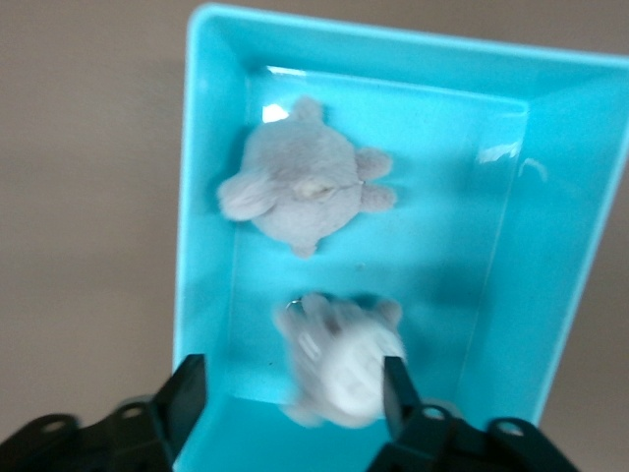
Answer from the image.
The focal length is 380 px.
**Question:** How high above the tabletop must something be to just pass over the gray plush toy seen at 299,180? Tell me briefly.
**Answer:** It reaches 6.4 centimetres.

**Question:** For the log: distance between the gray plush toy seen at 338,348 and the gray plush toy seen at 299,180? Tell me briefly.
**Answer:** About 11.9 centimetres, straight-line.

